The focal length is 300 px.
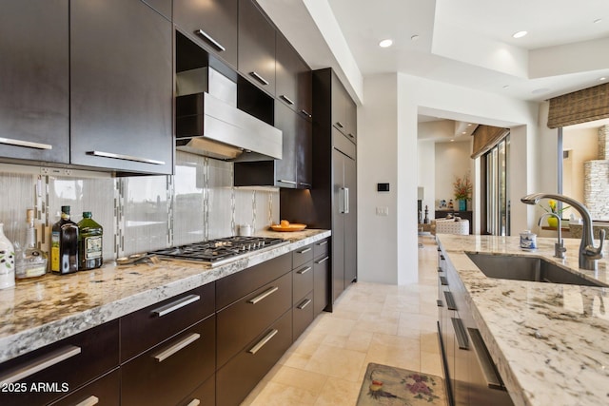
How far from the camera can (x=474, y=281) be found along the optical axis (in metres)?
1.02

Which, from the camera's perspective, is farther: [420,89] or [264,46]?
[420,89]

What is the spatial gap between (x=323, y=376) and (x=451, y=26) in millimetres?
4146

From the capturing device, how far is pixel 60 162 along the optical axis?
3.36 feet

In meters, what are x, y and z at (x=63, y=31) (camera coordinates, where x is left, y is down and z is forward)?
(0.82, -0.59, 1.02)

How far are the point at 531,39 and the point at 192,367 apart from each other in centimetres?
525

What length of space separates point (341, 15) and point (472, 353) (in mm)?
3073

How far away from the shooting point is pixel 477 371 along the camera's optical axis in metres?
0.81

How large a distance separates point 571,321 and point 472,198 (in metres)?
9.39

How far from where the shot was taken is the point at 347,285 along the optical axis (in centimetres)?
380

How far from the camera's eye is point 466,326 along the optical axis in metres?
1.04

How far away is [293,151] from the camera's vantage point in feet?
9.21

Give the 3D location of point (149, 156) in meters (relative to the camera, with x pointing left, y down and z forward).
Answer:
(0.70, -0.21, 1.36)

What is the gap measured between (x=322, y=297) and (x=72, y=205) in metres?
2.21

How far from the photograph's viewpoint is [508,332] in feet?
2.04

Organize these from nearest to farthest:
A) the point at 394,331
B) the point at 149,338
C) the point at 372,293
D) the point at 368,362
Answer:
the point at 149,338 → the point at 368,362 → the point at 394,331 → the point at 372,293

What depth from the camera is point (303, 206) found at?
3.32 m

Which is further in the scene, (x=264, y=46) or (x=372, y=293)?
(x=372, y=293)

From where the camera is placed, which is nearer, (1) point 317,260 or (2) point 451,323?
(2) point 451,323

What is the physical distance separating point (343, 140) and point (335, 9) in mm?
1358

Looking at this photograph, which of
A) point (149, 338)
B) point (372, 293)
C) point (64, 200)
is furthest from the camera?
point (372, 293)

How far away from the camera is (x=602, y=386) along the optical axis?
1.41 feet

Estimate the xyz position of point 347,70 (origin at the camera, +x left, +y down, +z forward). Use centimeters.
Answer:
(-50, -152, 343)
